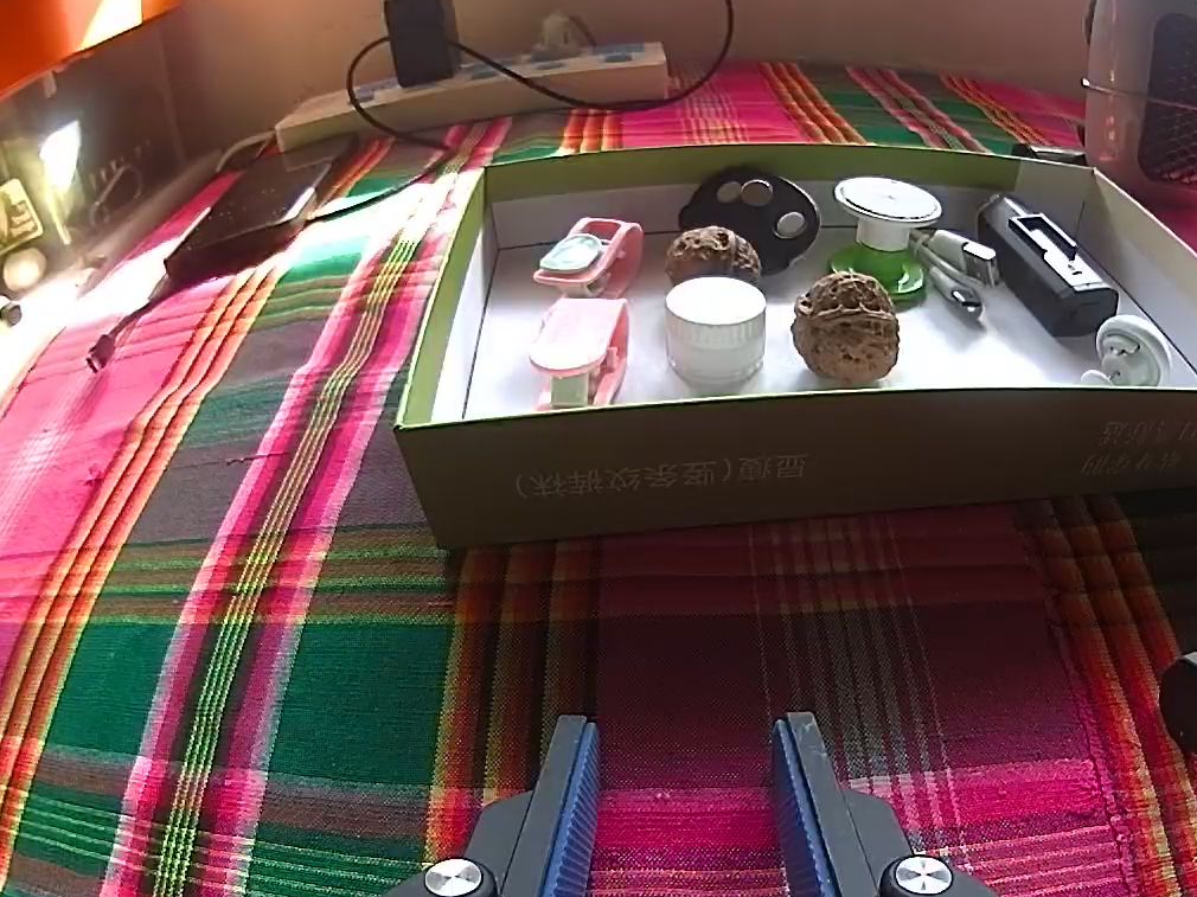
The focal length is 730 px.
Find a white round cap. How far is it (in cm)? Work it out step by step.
Position in the image: (712, 316)
Endpoints: (666, 331), (765, 331)
Size in the image = 765 - 666 = 99 px
Actual size ≈ 2.5 cm
Depth = focal length * actual size / size in the image = 730 * 2.5 / 99 = 18.4 cm
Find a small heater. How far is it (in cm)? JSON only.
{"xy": [1172, 50], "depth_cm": 22.8}
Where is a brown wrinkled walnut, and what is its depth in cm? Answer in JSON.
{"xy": [844, 316], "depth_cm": 17.2}
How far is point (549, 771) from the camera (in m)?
0.102
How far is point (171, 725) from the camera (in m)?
0.129
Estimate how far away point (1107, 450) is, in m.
0.152
